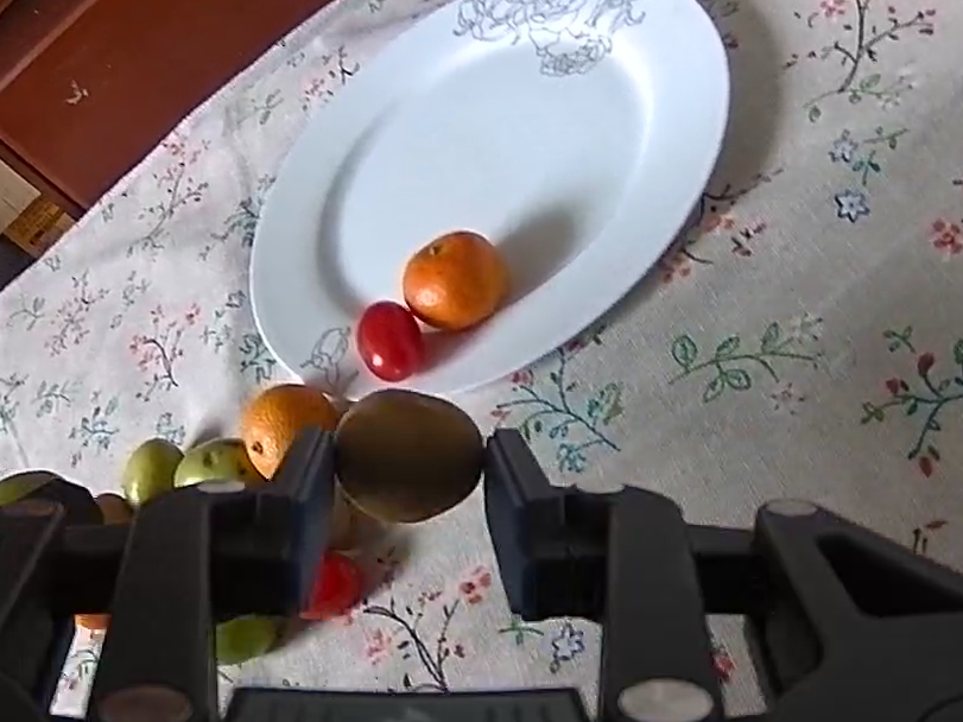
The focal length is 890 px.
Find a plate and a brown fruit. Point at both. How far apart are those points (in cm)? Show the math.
Plate: at (607, 107), depth: about 31.3 cm
Brown fruit: at (411, 455), depth: about 13.8 cm
Difference in the image plane: about 11.0 cm
Depth difference = 31.3 - 13.8 = 17.5 cm
Distance = sqrt(difference in the image plane^2 + depth difference^2) = sqrt(11.0^2 + 17.5^2) = 20.7 cm
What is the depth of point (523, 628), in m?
0.21
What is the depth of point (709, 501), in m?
0.21
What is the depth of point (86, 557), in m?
0.09
